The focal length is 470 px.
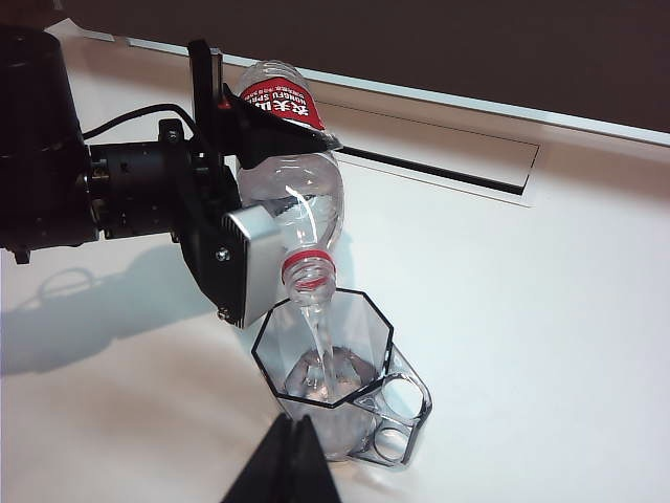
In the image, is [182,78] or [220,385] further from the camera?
[182,78]

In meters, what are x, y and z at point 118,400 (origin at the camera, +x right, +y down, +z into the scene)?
(-0.170, 0.115, 0.366)

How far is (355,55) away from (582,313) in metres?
0.41

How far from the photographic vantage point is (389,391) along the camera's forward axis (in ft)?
1.17

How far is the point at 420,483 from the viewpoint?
31.4 centimetres

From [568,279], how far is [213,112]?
327 millimetres

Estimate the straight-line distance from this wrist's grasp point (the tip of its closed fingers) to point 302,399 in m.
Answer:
0.16

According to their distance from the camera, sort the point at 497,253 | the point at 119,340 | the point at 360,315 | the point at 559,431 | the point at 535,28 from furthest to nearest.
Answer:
the point at 535,28 → the point at 497,253 → the point at 119,340 → the point at 559,431 → the point at 360,315

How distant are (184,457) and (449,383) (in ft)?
0.65

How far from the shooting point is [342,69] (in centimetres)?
63.9

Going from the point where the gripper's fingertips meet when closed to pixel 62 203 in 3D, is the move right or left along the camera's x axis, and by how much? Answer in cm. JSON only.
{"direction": "left", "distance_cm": 13.9}

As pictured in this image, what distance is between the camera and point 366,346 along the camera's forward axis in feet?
1.04

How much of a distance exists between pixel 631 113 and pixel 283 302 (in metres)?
0.46

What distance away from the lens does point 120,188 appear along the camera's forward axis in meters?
0.27

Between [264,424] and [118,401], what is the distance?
0.381ft

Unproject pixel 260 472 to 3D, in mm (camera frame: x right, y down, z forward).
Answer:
(-14, 37, 80)

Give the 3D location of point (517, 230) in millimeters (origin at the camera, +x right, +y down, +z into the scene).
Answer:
(172, -19, 464)

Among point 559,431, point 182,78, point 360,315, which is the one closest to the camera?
point 360,315

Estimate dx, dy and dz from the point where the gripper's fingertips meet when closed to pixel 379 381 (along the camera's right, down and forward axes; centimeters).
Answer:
(2.9, 3.3, 15.9)

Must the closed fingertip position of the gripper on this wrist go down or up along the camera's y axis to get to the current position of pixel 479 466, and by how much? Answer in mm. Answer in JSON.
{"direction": "down", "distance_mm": 107}

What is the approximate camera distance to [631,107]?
1.688 feet

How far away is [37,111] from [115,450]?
238 mm

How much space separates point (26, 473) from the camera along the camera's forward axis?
0.33m

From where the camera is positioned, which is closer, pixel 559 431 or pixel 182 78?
pixel 559 431

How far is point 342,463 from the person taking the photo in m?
0.33

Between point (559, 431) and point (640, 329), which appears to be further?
point (640, 329)

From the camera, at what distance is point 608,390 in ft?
1.15
